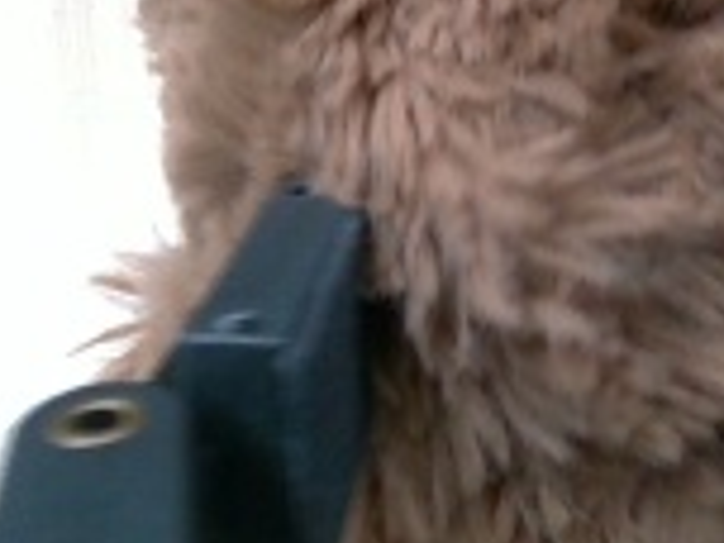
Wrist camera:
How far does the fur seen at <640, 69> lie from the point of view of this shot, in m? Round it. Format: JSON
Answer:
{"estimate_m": 0.08}
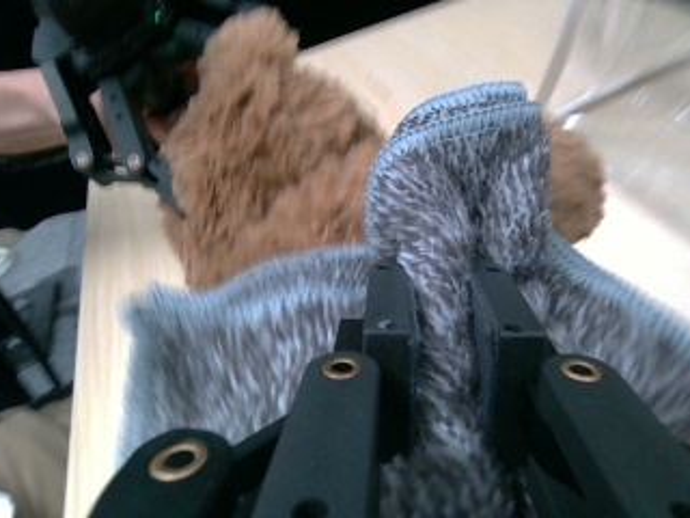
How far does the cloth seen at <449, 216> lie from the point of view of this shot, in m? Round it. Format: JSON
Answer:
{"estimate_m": 0.10}
